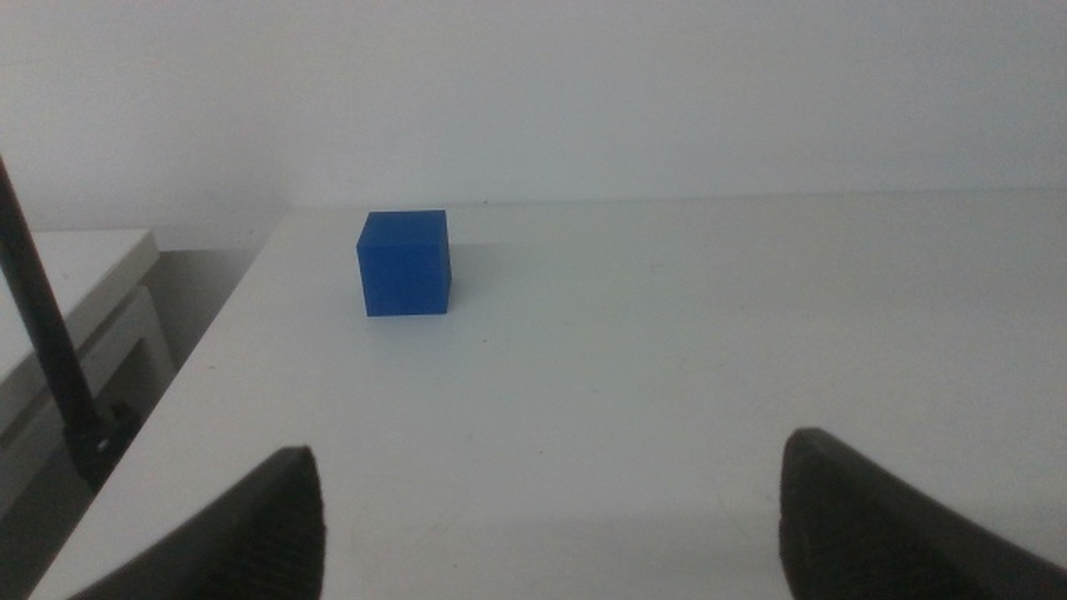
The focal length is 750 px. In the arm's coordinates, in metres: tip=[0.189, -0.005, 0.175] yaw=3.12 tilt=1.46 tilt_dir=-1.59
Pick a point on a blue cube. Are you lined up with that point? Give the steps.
Blue cube: at (405, 262)
Going straight down, the gripper lands: below the picture
Gap right in the picture ~ -0.085 m
Gap up in the picture ~ 0.337 m
Picture right, in the arm's axes = (cos(yaw), sin(yaw)) = (cos(3.12), sin(3.12)) = (-1.000, 0.022)
Picture up, in the arm's axes = (-sin(yaw), cos(yaw)) = (-0.022, -1.000)
Move = gap right * picture right + gap up * picture up = -0.085 * (-1.000, 0.022) + 0.337 * (-0.022, -1.000) = (0.078, -0.339) m
Goal = tip + move = (0.189, -0.005) + (0.078, -0.339) = (0.267, -0.344) m
Distance to move = sqrt(0.078**2 + (-0.339)**2) = 0.348 m
Lined up (within 0.02 m)? 0.348 >= 0.02, so no
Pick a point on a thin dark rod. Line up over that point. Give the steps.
Thin dark rod: at (49, 360)
Going straight down, the gripper lands: below the picture
Gap right in the picture ~ -0.295 m
Gap up in the picture ~ 0.295 m
Picture right, in the arm's axes = (cos(yaw), sin(yaw)) = (cos(3.12), sin(3.12)) = (-1.000, 0.022)
Picture up, in the arm's axes = (-sin(yaw), cos(yaw)) = (-0.022, -1.000)
Move = gap right * picture right + gap up * picture up = -0.295 * (-1.000, 0.022) + 0.295 * (-0.022, -1.000) = (0.289, -0.301) m
Goal = tip + move = (0.189, -0.005) + (0.289, -0.301) = (0.478, -0.306) m
Distance to move = sqrt(0.289**2 + (-0.301)**2) = 0.417 m
Lined up to begin with (within 0.02 m)? 0.417 >= 0.02, so no
